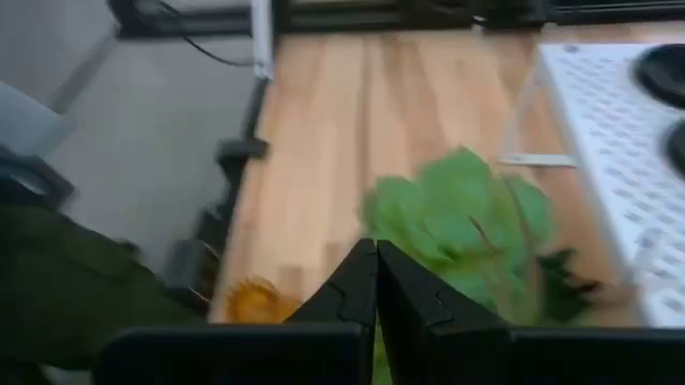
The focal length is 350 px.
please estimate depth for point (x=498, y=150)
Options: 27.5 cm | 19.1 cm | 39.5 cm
39.5 cm

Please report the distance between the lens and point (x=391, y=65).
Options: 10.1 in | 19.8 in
19.8 in

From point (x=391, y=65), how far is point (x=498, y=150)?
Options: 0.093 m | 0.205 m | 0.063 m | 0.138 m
0.205 m

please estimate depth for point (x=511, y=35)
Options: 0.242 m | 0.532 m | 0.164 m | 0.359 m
0.532 m

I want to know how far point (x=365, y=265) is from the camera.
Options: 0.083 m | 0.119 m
0.083 m

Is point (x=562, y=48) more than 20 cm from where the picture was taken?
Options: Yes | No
Yes

